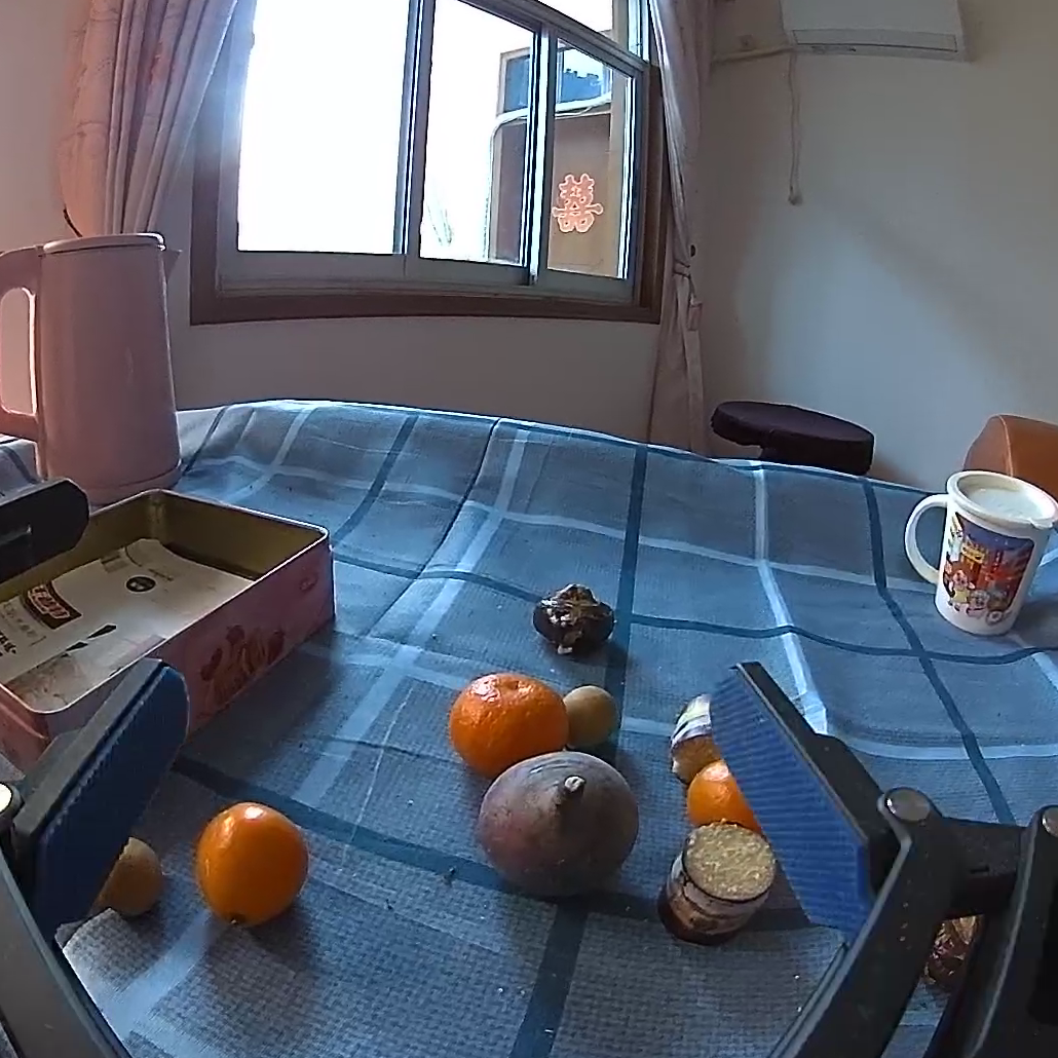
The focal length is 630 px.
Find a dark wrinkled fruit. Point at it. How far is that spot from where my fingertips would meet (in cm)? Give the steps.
Where the fingertips would meet: pixel (452, 656), depth ≈ 12.9 cm
Dark wrinkled fruit: pixel (573, 615), depth ≈ 31.9 cm
Ahead = object depth − fingertip depth = 31.9 − 12.9 = 19.0 cm
Right of the fingertips ≈ 6.4 cm
Down from the fingertips ≈ 3.3 cm
Straight-line distance = √(ahead² + right² + down²) = √(19.0² + 6.4² + 3.3²) = 20.3 cm
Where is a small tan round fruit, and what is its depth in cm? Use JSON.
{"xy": [591, 714], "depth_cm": 24.7}
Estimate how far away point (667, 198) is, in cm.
220.3
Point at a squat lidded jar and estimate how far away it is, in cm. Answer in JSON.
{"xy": [716, 881], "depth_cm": 15.0}
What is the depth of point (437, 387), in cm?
171.9
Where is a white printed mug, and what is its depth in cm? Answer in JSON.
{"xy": [984, 560], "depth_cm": 31.0}
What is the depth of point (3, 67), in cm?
76.4
